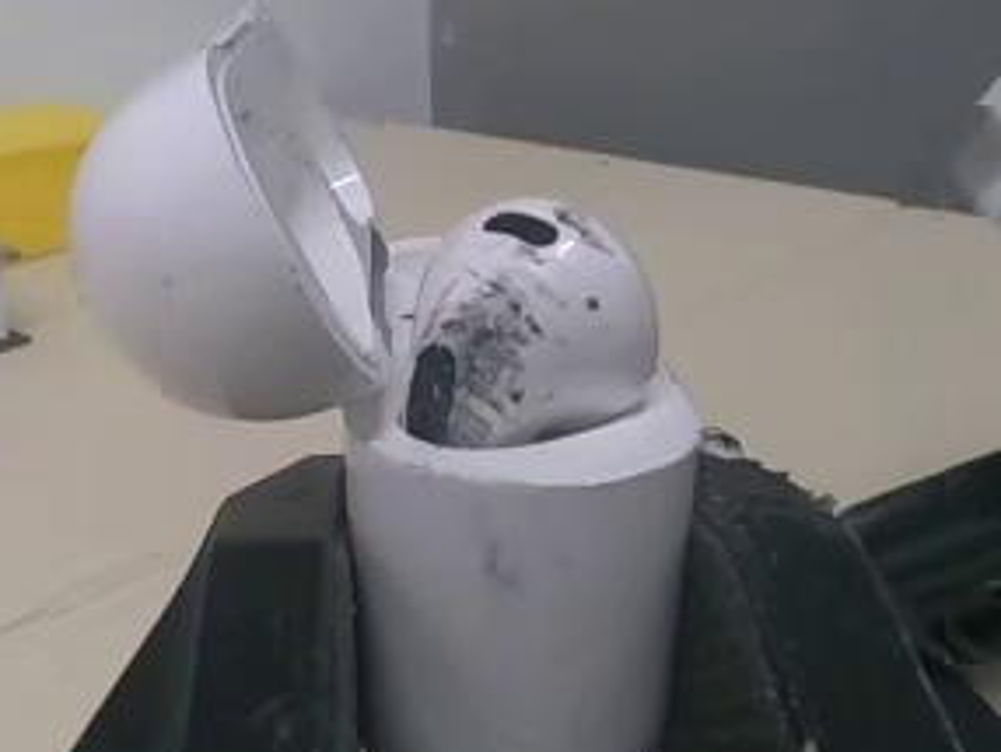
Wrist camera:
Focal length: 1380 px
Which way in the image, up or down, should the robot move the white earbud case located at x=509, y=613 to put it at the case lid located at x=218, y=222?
Up.

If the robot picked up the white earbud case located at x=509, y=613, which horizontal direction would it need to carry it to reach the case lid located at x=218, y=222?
Left.

